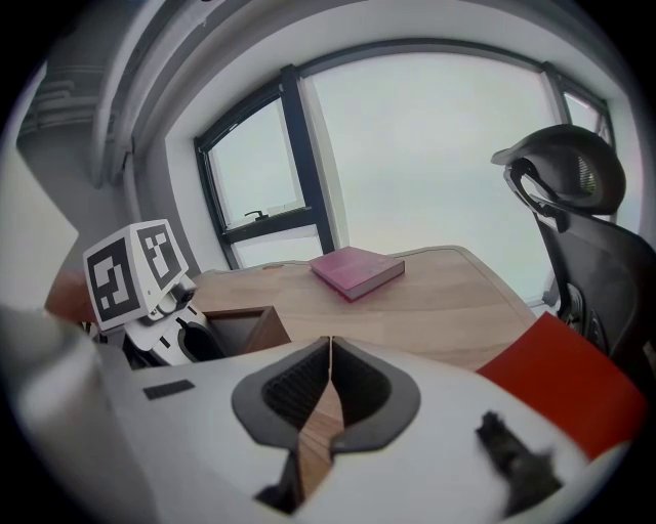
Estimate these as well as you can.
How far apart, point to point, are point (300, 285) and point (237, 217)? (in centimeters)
My estimate is 103.4 cm.

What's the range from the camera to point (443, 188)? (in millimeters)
Estimated at 653 mm.

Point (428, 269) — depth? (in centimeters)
33.3 cm.

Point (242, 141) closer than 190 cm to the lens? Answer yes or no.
Yes.

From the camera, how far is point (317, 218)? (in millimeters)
Around 817 mm.

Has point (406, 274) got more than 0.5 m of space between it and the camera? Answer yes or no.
No.

